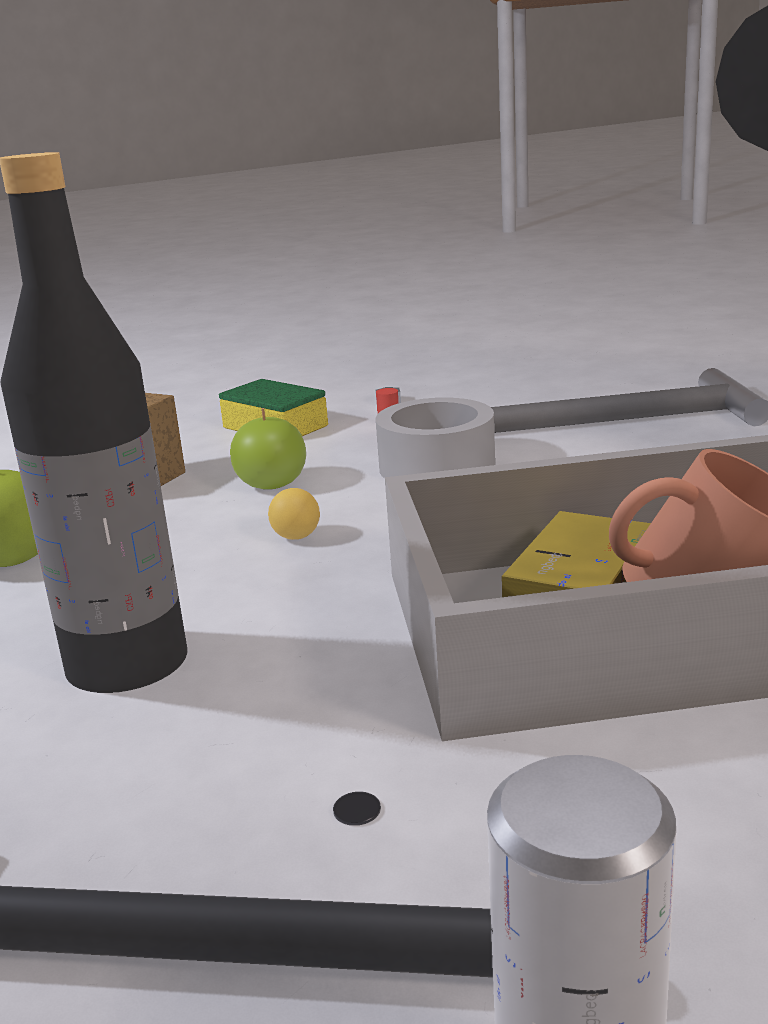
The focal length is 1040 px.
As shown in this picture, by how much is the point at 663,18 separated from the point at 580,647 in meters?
5.289

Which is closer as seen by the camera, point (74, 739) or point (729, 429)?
point (74, 739)

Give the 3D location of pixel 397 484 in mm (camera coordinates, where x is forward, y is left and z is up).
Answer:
(690, -9, 18)

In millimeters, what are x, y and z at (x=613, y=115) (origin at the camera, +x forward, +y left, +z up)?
(5047, -1116, 1928)

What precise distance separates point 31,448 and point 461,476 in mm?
278

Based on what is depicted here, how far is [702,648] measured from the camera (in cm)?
54.8

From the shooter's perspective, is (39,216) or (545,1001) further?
(39,216)

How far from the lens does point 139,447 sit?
581 mm

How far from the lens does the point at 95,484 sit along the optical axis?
567 mm

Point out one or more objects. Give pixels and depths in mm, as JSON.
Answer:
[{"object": "hammer", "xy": [638, 405], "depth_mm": 992}, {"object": "bottle", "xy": [85, 454], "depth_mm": 560}]

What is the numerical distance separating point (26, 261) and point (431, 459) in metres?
0.408

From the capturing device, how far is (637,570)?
591 millimetres

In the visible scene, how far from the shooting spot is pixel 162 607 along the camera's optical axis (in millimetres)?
617

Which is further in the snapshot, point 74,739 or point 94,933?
point 74,739

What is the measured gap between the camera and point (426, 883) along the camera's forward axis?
45.6 centimetres

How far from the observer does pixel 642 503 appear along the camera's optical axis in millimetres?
554

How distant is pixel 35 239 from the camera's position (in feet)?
1.758

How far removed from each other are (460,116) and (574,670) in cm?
441.9
